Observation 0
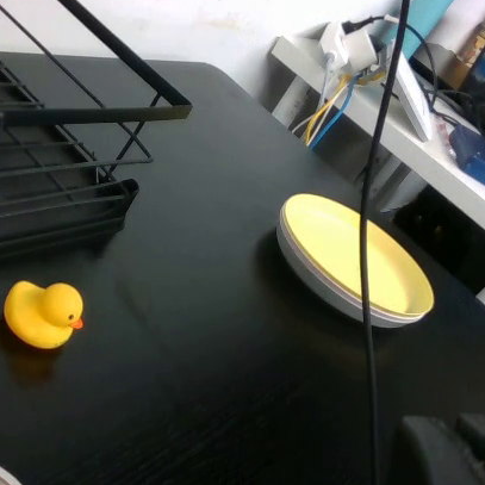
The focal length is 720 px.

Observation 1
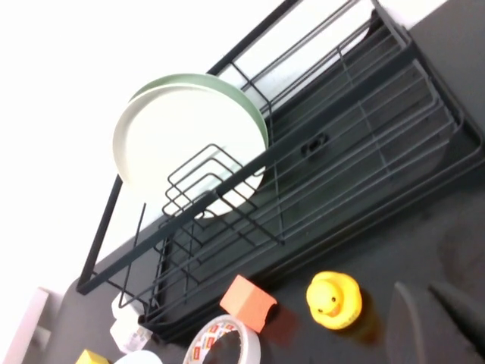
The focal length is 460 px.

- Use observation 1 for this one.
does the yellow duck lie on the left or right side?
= right
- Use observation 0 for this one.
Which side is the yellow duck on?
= left
